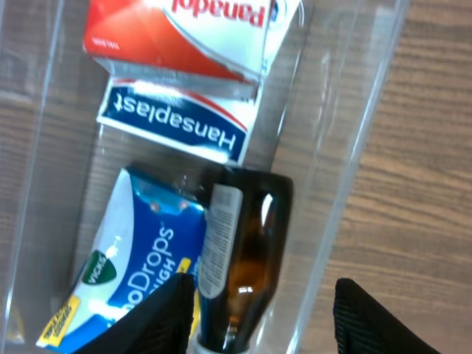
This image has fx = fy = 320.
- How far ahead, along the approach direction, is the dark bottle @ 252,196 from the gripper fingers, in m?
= 0.059
